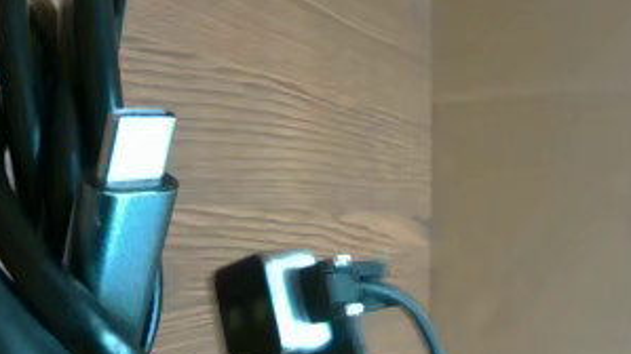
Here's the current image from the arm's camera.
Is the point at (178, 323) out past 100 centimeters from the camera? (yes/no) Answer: No.
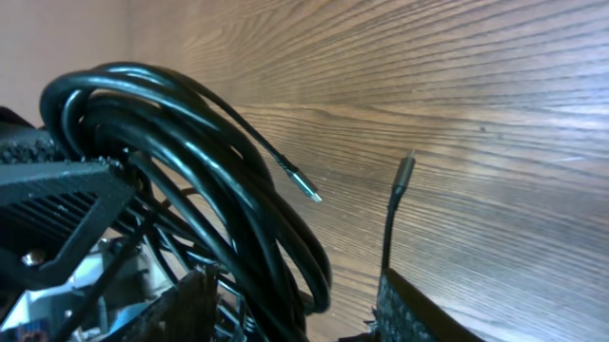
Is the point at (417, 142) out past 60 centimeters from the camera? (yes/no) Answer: No.
